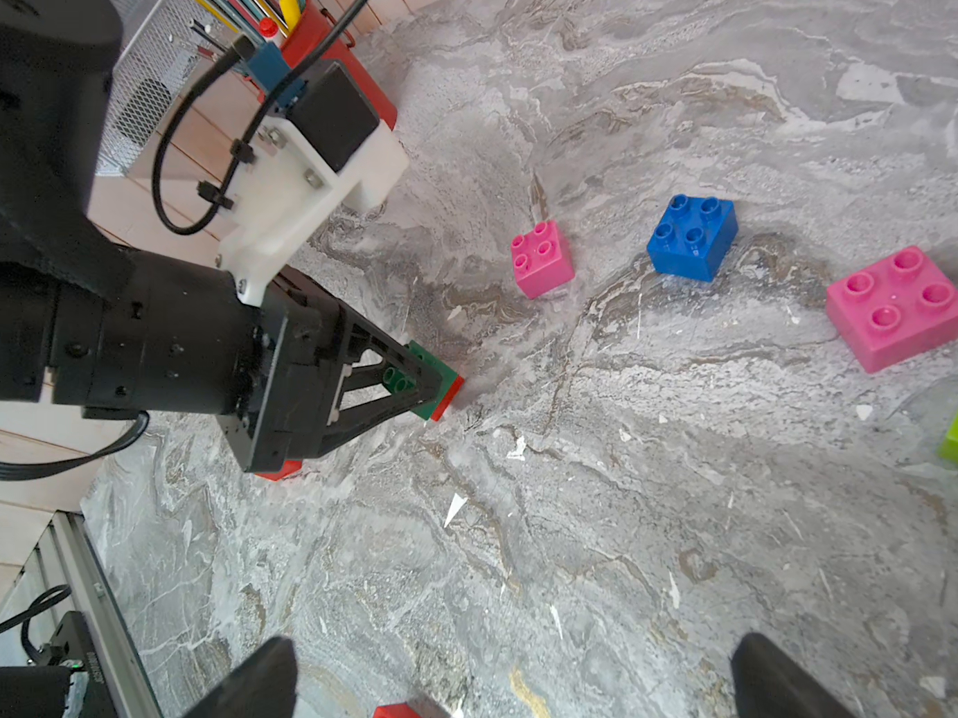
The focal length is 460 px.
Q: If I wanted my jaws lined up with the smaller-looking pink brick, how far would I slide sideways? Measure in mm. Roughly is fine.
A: Right: 11mm.
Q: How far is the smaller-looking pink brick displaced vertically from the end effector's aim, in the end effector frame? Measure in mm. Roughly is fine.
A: Up: 34mm.
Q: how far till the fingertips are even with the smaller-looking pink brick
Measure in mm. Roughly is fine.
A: 223mm.
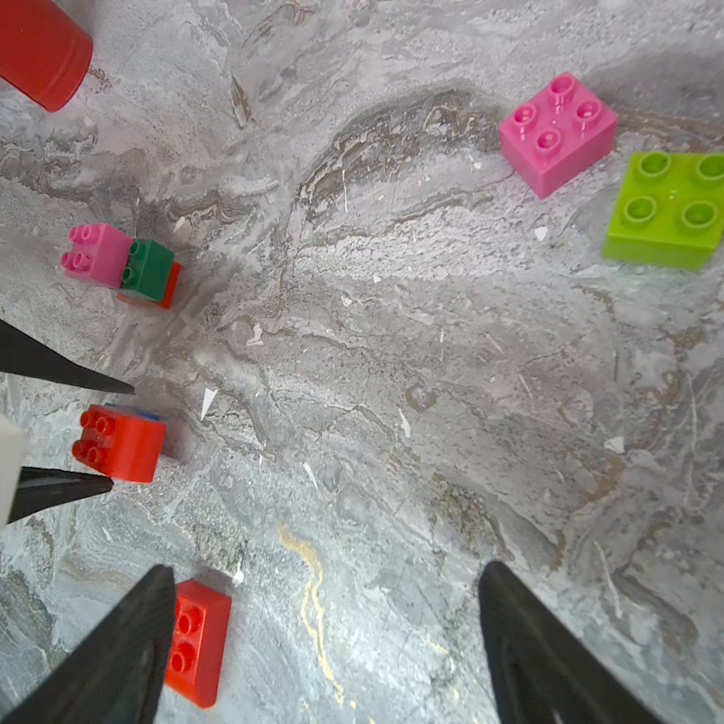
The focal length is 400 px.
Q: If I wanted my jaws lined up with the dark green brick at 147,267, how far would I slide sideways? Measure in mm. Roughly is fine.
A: Left: 117mm.
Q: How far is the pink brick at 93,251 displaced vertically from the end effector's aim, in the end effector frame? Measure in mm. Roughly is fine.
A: Up: 32mm.
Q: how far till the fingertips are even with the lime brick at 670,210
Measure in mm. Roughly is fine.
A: 88mm.
